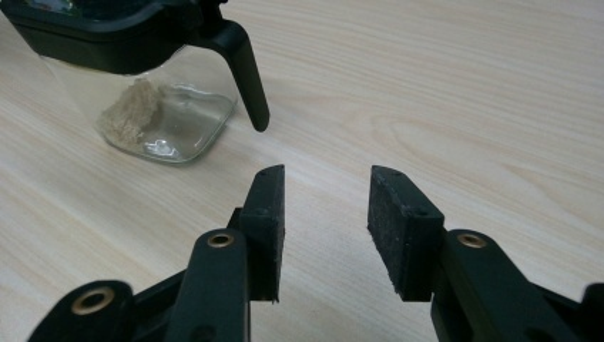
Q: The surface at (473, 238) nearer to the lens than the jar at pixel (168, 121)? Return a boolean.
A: True
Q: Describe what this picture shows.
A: Two black gripper jaws reach over a pale wood-grain surface, with a clear container with a black top and handle at the upper left.
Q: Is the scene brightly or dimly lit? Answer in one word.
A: Brightly
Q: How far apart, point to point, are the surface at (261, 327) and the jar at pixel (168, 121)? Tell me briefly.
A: ~14.6cm
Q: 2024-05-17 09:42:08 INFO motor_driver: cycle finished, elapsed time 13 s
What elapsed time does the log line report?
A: 13 s
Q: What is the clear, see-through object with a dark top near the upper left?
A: It is a transparent container with a black lid and handle, holding a small beige clump.
